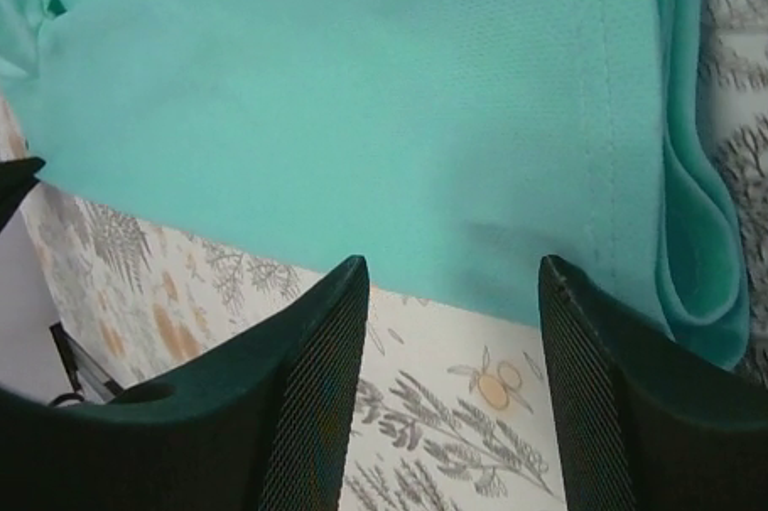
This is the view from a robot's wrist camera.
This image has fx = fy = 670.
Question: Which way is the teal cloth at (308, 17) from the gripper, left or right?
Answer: left

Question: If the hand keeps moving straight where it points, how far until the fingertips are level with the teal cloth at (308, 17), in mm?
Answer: approx. 75 millimeters

